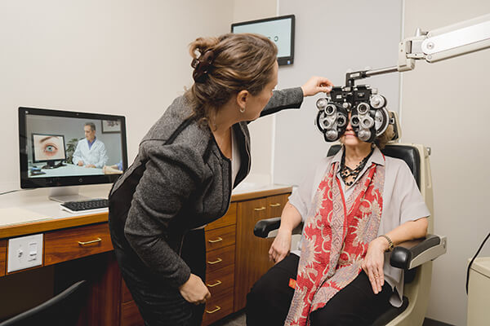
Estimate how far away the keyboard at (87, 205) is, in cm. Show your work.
Edges: (61, 207), (108, 202)
Actual span ≈ 19.9 cm
Span in the image = sqrt((108 - 61)^2 + (207 - 202)^2) = 47 px
Focal length ≈ 350 px
Distance from the camera = focal length * actual span / span in the image = 350 * 19.9 / 47 = 148.2 cm
